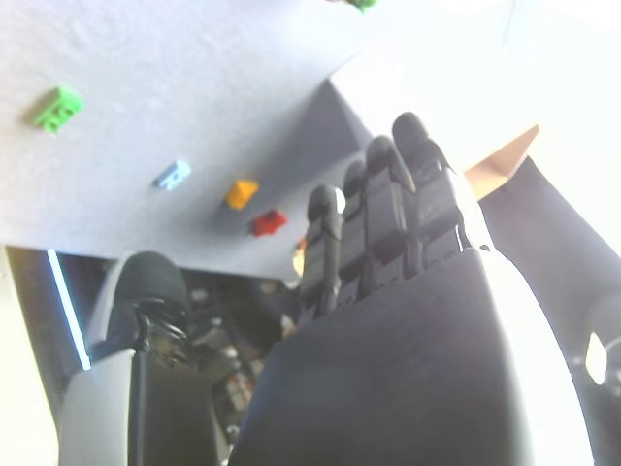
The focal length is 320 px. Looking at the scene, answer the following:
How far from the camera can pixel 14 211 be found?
283mm

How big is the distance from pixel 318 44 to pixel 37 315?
58.6 centimetres

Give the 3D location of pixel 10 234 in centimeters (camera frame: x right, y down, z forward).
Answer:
(-31.1, -1.3, 30.1)

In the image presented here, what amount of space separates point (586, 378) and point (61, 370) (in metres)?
0.794

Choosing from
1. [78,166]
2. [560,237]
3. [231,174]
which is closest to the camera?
[78,166]

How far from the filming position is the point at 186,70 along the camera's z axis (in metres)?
0.256

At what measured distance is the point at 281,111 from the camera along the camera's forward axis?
1.140 feet

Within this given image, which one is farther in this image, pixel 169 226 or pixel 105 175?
pixel 169 226

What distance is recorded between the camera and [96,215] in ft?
1.109

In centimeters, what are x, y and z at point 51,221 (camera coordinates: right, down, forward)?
(-28.0, -2.6, 31.5)

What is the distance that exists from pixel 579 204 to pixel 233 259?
621 mm

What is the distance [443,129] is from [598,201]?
396 mm

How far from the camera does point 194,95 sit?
27.8 centimetres

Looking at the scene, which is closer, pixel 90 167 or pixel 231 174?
pixel 90 167

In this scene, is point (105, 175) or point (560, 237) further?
point (560, 237)

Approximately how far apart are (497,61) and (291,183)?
0.971ft

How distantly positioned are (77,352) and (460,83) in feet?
2.186

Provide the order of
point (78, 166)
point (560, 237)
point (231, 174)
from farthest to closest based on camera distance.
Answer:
point (560, 237), point (231, 174), point (78, 166)

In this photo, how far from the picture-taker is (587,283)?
0.548m

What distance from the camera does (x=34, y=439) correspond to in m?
0.407

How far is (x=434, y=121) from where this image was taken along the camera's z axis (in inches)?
11.61

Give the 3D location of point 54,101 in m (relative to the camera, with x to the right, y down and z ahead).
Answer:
(-0.194, -0.102, 0.218)

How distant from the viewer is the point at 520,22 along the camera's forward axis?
16.28 inches
